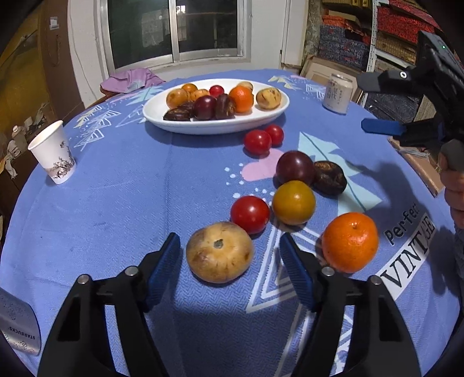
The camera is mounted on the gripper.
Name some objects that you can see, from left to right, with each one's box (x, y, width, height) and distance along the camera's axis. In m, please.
1. purple cloth: [101, 68, 64, 25]; 0.794 m
2. white oval plate: [143, 79, 147, 56]; 0.279 m
3. dark brown date: [163, 108, 28, 13]; 0.232 m
4. round tan fruit: [166, 88, 23, 21]; 0.266 m
5. dark brown date: [177, 101, 17, 17]; 0.259 m
6. round tan fruit: [186, 222, 68, 62]; 0.104 m
7. round tan fruit: [190, 89, 19, 13]; 0.287 m
8. red cherry tomato: [209, 85, 16, 13]; 0.323 m
9. dark brown date: [215, 94, 21, 25]; 0.227 m
10. red cherry tomato: [230, 196, 40, 39]; 0.128 m
11. red cherry tomato: [244, 130, 28, 25]; 0.196 m
12. round tan fruit: [256, 88, 26, 22]; 0.263 m
13. red cherry tomato: [264, 124, 20, 22]; 0.213 m
14. cardboard box: [300, 55, 62, 48]; 1.073 m
15. dark brown date: [313, 161, 34, 35]; 0.159 m
16. silver beverage can: [323, 74, 30, 41]; 0.290 m

